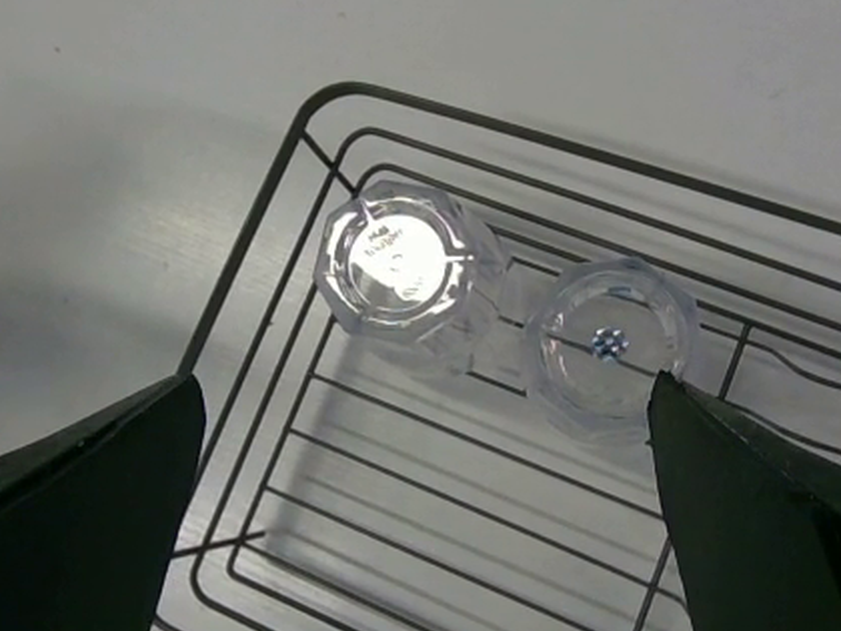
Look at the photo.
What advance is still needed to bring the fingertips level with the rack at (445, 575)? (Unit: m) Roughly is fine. Approx. 0.06 m.
